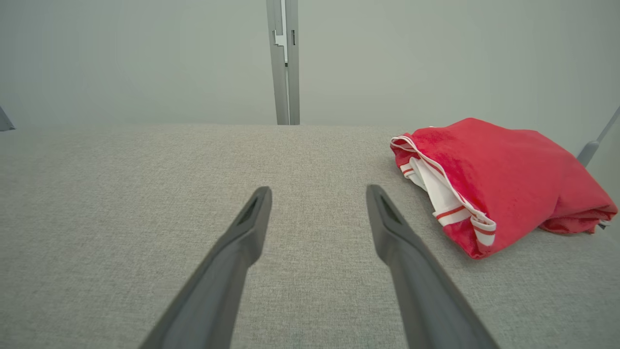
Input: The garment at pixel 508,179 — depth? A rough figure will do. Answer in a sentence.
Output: The garment at pixel 508,179 sits about 222 millimetres away.
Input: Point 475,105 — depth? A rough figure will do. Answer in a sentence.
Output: Point 475,105 sits about 694 millimetres away.
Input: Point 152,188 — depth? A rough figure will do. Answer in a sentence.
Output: Point 152,188 sits about 282 millimetres away.
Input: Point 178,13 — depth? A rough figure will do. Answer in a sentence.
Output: Point 178,13 sits about 600 millimetres away.
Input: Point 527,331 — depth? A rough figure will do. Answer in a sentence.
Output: Point 527,331 sits about 165 millimetres away.
